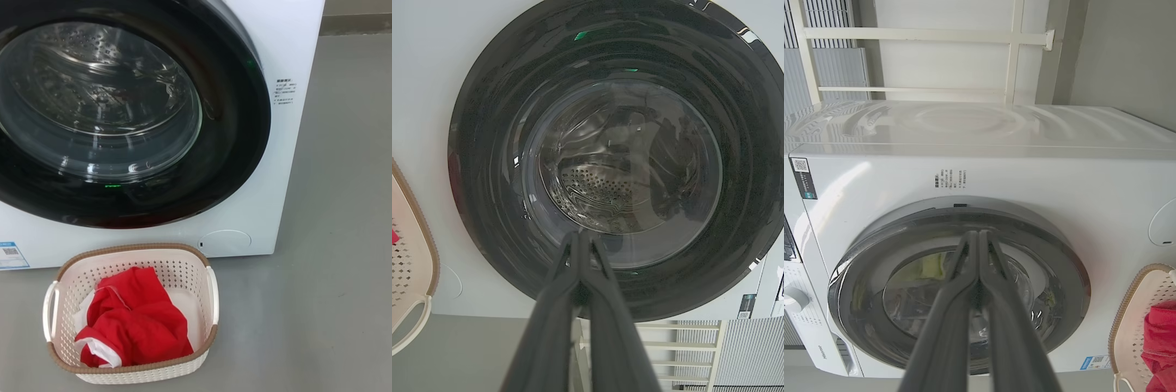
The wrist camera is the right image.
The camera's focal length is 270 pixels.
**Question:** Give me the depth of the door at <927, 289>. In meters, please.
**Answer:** 0.495 m

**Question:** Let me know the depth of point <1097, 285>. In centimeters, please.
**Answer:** 50.3 cm

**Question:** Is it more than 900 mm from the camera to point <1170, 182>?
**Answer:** no

